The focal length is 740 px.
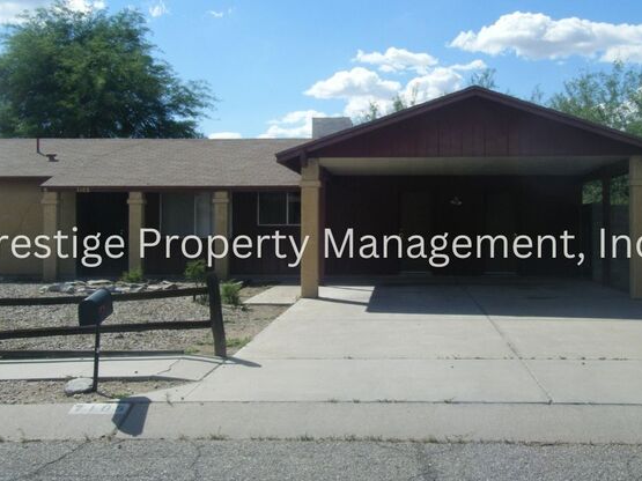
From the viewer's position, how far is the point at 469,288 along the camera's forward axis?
55.7ft

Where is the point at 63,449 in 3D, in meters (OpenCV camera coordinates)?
(-2.05, 1.66, 5.87)

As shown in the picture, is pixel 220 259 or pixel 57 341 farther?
pixel 220 259

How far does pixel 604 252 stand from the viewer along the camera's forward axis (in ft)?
57.2

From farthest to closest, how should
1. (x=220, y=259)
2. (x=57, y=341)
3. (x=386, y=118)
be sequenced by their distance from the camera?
(x=220, y=259)
(x=386, y=118)
(x=57, y=341)

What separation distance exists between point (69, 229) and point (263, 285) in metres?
6.46

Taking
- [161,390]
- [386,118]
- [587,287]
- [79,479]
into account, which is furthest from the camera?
[587,287]

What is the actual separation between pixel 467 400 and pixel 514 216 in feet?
46.8

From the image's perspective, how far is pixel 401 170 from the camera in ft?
60.9

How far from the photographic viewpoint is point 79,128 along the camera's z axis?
128 feet

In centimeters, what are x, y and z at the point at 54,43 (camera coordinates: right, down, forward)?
(-1558, -1155, 4317)

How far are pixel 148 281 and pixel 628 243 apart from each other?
1137 centimetres

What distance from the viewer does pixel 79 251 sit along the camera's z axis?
71.0 ft

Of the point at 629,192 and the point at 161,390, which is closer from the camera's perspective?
the point at 161,390

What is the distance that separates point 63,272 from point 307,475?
1739cm

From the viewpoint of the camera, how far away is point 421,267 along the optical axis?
20545mm

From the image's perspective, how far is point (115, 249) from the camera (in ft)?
72.3

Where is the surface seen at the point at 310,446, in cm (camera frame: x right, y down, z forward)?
(-8, 163, 583)

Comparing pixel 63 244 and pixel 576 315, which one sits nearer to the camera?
pixel 576 315

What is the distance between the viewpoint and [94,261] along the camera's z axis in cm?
2172

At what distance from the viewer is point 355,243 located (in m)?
20.6

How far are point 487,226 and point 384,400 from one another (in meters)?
14.4

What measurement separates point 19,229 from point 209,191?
6.15 meters
